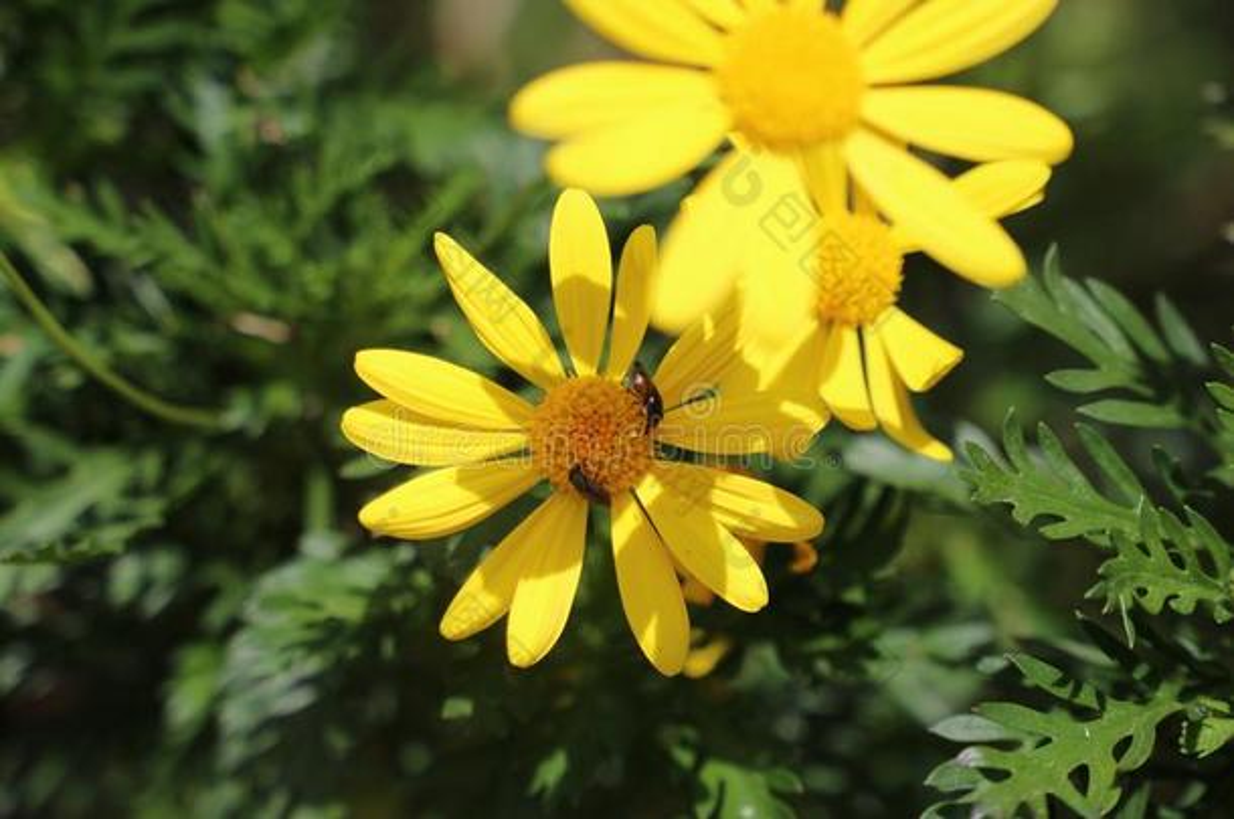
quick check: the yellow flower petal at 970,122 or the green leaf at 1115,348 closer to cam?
The yellow flower petal is closer to the camera.

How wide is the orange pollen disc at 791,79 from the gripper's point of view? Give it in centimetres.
I'd estimate 1.5 cm.

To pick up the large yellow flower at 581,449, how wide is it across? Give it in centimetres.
roughly 5.0 cm

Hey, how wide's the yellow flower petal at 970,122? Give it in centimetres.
0.7 cm

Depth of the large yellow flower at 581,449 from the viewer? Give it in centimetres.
Around 22.9 cm.

